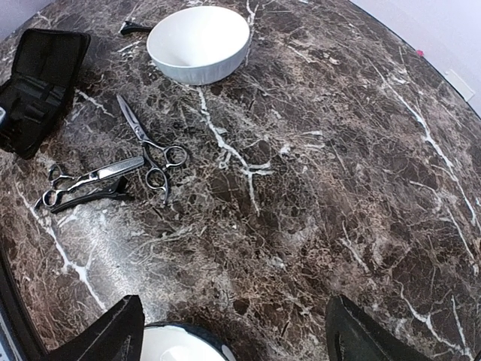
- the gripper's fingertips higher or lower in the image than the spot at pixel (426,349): higher
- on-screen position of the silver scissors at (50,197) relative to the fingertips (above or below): above
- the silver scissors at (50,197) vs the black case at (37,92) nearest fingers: silver scissors
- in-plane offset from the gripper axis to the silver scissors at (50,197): 23.5 cm to the left, then 4.9 cm down
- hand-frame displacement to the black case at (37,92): 32.7 cm to the left, then 8.1 cm up, then 29.4 cm forward
